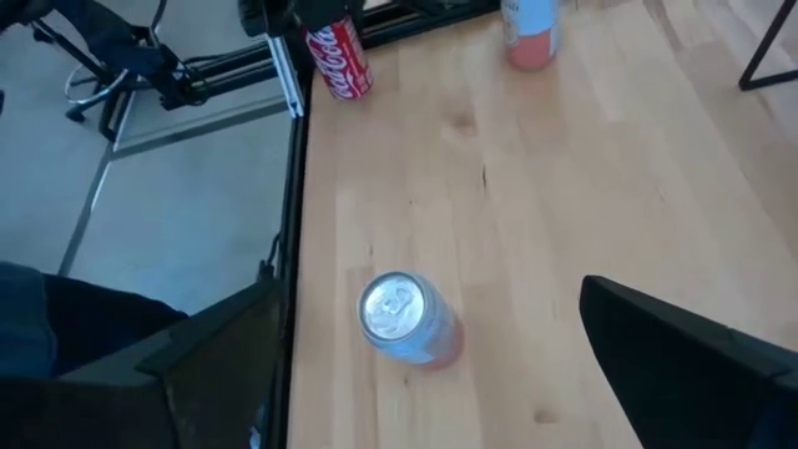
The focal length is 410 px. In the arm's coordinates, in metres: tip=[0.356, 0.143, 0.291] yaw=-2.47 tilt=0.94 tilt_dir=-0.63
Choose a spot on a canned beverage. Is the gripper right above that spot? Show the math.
Canned beverage: at (412, 326)
Spot straight below the gripper: (525, 406)
Offset right in the image: about -0.063 m
Offset up in the image: about 0.043 m
Image right, in the arm's axes = (cos(yaw), sin(yaw)) = (cos(-2.47), sin(-2.47)) = (-0.783, -0.622)
Image up, in the arm's axes = (-sin(yaw), cos(yaw)) = (0.622, -0.783)
Move = offset right * image right + offset up * image up = -0.063 * (-0.783, -0.622) + 0.043 * (0.622, -0.783) = (0.076, 0.006) m
Target = tip + move = (0.356, 0.143) + (0.076, 0.006) = (0.432, 0.149) m
Distance to move = sqrt(0.076^2 + 0.006^2) = 0.076 m
Lined up (within 0.02 m)? 0.076 >= 0.02, so no
